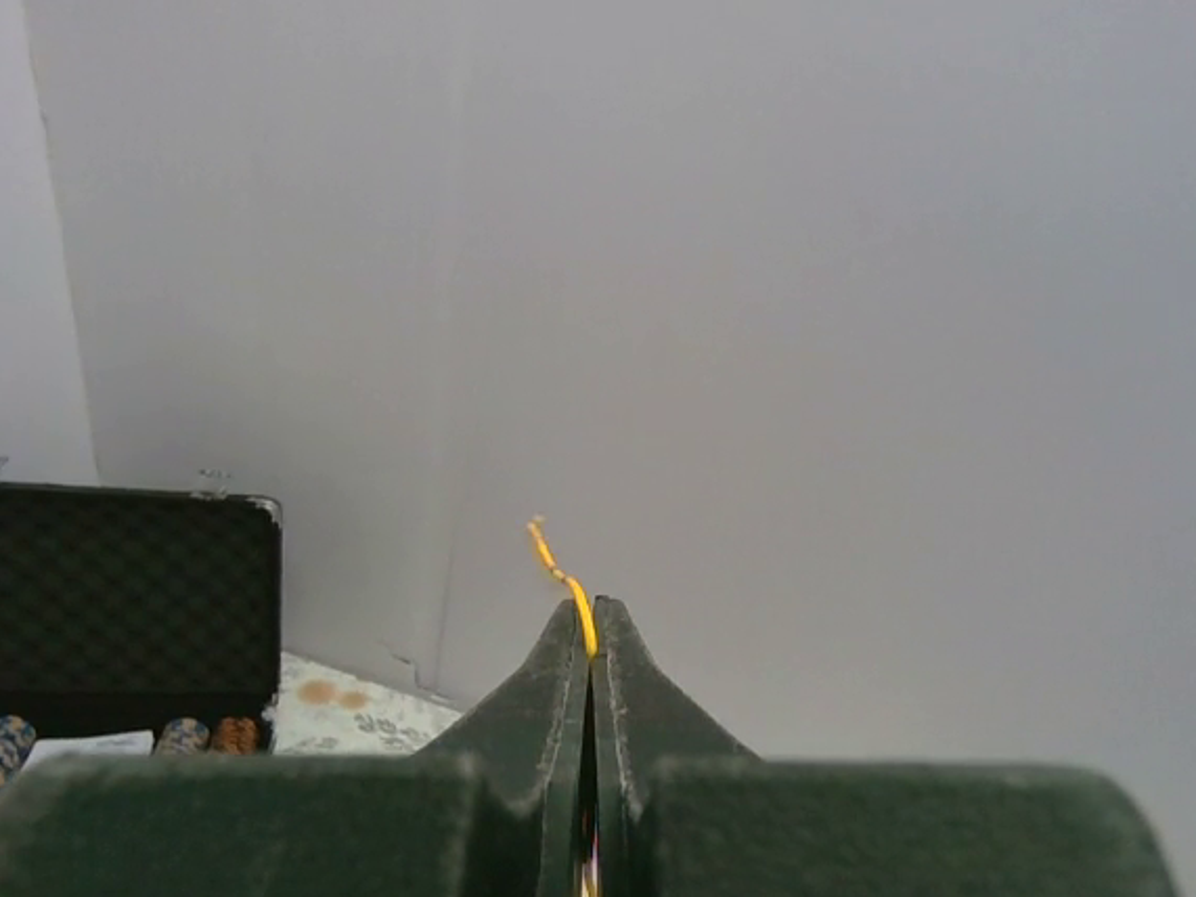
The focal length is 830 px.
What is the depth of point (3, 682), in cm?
73.3
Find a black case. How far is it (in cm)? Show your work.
Location: (93, 608)
Opposite edges: (98, 732), (107, 489)
Apparent size = sqrt((107 - 98)**2 + (732 - 489)**2) = 243 px
Physical size ~ 22.4 cm
Distance from the camera = focal length * physical size / apparent size = 830 * 22.4 / 243 = 76.5 cm
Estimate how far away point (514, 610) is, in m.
0.82
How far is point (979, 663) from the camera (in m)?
0.71
